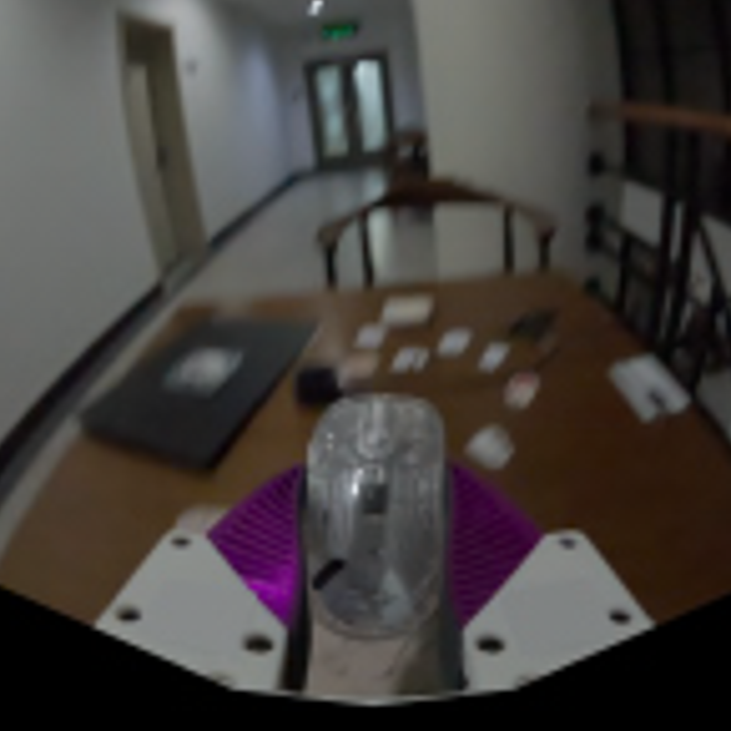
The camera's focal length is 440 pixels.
> Tell me the distance from the camera to point (143, 42).
Approximately 8.1 ft.
> Tell me the distance from the camera to point (360, 184).
Approximately 18.8 ft.
> Tell me the distance from the camera to point (446, 224).
Approximately 6.0 ft.
> Tell me the distance from the camera to point (123, 410).
Approximately 1.6 ft.
> Tell me the distance from the camera to point (52, 83).
Approximately 4.8 ft.
